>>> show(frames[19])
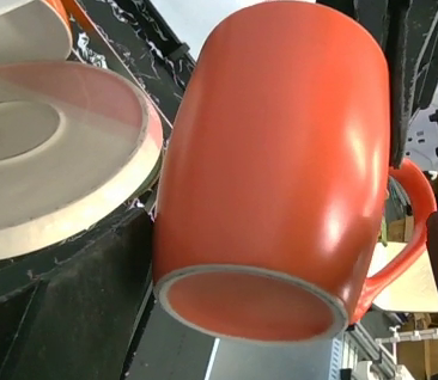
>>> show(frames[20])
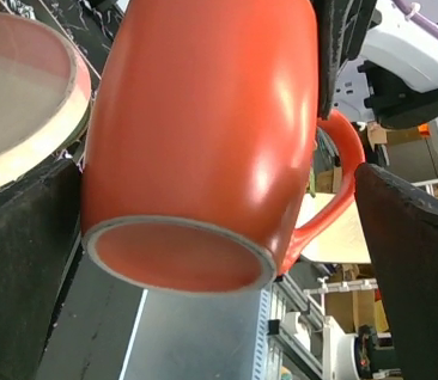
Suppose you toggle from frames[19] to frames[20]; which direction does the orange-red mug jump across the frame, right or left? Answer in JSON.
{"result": "left"}

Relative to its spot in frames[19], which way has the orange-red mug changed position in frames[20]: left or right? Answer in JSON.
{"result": "left"}

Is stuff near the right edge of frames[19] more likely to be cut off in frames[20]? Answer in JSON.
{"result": "no"}

